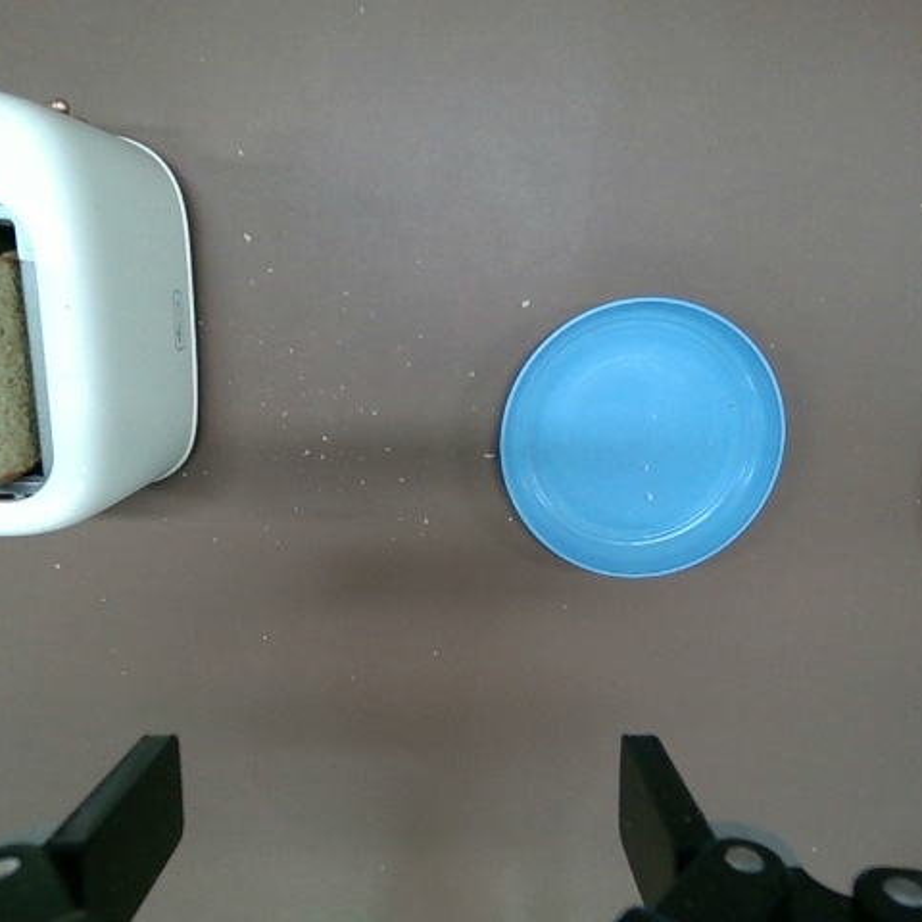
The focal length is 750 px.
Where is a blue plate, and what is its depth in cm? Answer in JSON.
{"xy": [642, 440], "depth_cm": 53.5}
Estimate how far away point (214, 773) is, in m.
0.608
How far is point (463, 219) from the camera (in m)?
0.506
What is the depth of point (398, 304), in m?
0.519
